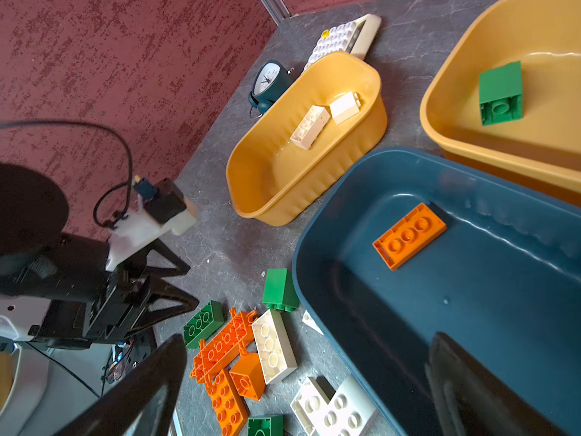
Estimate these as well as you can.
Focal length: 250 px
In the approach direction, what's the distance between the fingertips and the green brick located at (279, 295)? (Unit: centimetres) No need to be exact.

About 15 centimetres along the axis.

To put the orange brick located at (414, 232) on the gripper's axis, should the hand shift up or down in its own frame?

It's down in the gripper's frame.

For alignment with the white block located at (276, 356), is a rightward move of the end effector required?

No

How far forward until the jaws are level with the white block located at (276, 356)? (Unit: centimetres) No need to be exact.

About 11 centimetres along the axis.

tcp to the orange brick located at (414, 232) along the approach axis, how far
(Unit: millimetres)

148 millimetres.

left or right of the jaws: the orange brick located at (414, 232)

Pretty sure it's right.

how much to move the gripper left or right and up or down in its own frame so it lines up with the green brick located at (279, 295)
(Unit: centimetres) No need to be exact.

Move 3 centimetres left and 12 centimetres down.

